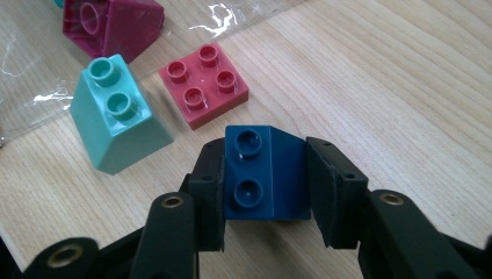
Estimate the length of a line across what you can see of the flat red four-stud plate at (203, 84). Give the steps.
Real size ≈ 3.2 cm
Edges: (188, 54), (222, 113)
Size in the image = sqrt((222 - 188)^2 + (113 - 54)^2) = 68 px
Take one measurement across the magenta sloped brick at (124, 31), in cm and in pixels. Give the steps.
Real size ≈ 4.5 cm
Edges: (63, 31), (159, 31)
Size in the image = 159 - 63 = 96 px
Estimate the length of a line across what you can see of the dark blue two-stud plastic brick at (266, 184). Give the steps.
Real size ≈ 2.9 cm
Edges: (266, 126), (266, 219)
Size in the image = 219 - 126 = 93 px
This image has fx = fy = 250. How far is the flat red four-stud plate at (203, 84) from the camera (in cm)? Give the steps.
Depth = focal length * real size / size in the image = 250 * 3.2 / 68 = 11.8 cm
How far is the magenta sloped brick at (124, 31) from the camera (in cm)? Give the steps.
Depth = focal length * real size / size in the image = 250 * 4.5 / 96 = 11.7 cm
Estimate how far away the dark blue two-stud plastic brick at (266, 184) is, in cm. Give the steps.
Depth = focal length * real size / size in the image = 250 * 2.9 / 93 = 7.8 cm
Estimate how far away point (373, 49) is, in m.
0.132
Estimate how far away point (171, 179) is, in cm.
11.0
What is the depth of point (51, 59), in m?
0.129
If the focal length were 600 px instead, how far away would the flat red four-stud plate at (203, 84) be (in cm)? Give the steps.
Depth = focal length * real size / size in the image = 600 * 3.2 / 68 = 28.2 cm
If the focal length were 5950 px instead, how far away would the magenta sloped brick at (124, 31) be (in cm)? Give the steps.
Depth = focal length * real size / size in the image = 5950 * 4.5 / 96 = 278.9 cm
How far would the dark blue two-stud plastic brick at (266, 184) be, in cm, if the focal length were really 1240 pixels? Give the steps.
Depth = focal length * real size / size in the image = 1240 * 2.9 / 93 = 38.7 cm
